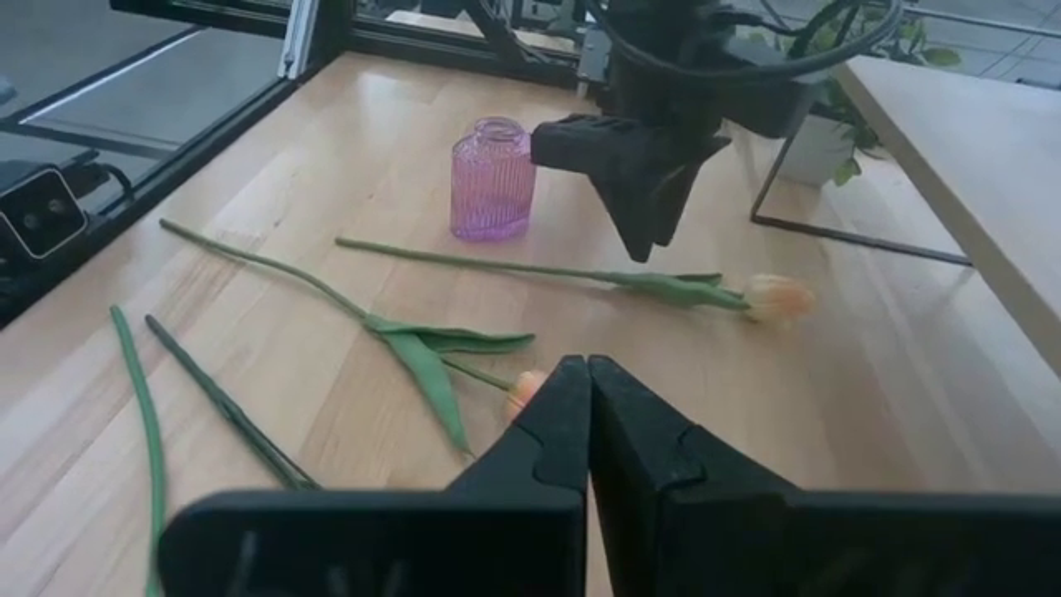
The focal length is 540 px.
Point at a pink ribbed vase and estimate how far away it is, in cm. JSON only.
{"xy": [491, 189], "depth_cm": 37.6}
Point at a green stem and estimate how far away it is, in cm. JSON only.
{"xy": [156, 461], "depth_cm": 24.4}
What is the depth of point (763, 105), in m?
0.270
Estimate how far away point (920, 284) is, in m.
0.434
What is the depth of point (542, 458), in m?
0.065
